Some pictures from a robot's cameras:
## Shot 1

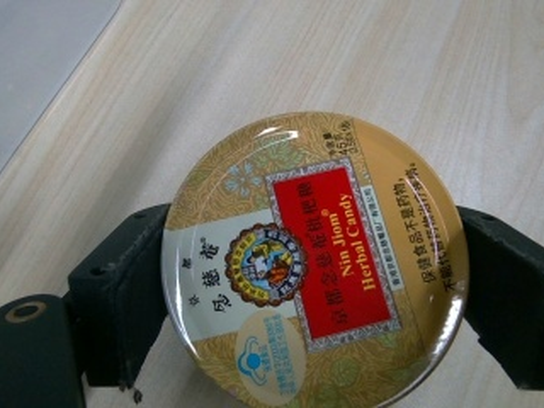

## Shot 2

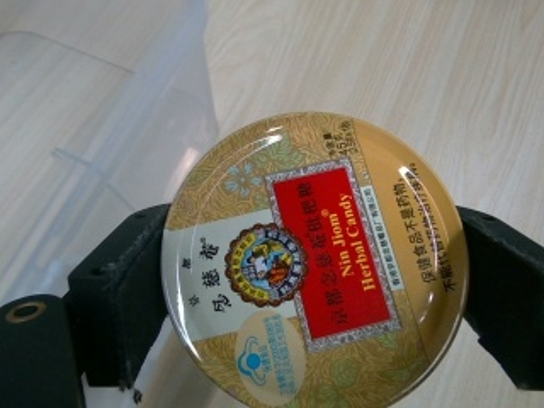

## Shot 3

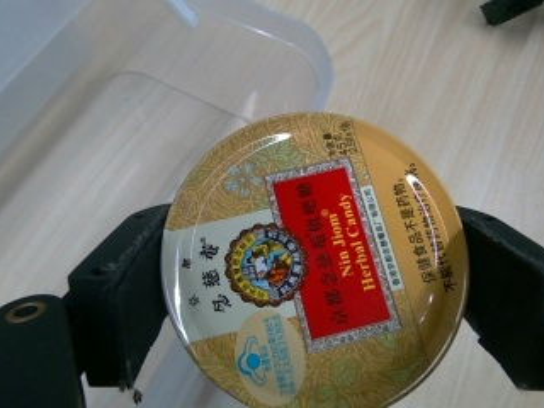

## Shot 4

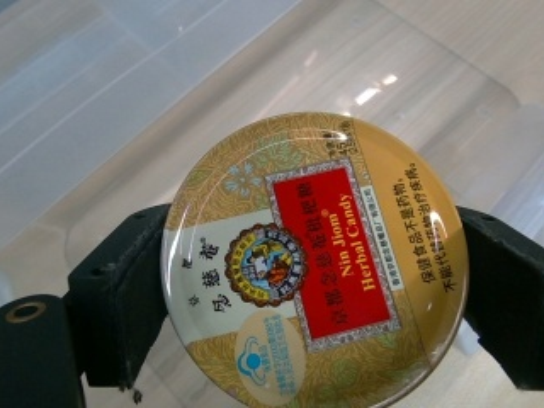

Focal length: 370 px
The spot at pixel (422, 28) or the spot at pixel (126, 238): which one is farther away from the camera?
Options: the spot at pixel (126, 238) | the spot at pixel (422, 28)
the spot at pixel (422, 28)

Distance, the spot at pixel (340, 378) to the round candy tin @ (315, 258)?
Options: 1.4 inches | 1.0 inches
1.0 inches

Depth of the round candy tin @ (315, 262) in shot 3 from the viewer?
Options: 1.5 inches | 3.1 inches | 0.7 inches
3.1 inches

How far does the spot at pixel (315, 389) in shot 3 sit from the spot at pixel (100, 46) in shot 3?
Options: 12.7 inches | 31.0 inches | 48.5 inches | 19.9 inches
12.7 inches

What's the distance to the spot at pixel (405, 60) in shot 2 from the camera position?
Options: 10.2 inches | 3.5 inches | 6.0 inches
10.2 inches

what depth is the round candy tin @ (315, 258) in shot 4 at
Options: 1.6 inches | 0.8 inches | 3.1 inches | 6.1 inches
3.1 inches

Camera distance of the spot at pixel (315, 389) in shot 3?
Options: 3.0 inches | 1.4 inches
3.0 inches

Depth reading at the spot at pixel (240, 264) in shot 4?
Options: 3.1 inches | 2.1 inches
3.1 inches

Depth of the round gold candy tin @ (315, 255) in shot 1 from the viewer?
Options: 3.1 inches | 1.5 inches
3.1 inches

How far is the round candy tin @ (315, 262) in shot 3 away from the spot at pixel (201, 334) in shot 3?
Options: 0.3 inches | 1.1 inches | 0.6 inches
1.1 inches

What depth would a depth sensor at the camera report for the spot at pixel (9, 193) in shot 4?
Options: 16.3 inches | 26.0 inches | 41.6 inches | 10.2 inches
10.2 inches

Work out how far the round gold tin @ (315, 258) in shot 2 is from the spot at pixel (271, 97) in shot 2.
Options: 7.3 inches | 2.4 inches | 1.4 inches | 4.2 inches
7.3 inches

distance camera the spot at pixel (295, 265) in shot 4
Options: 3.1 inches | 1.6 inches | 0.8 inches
3.1 inches

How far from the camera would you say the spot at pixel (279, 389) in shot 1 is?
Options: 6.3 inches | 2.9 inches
2.9 inches

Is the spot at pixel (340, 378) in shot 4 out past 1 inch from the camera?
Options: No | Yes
Yes

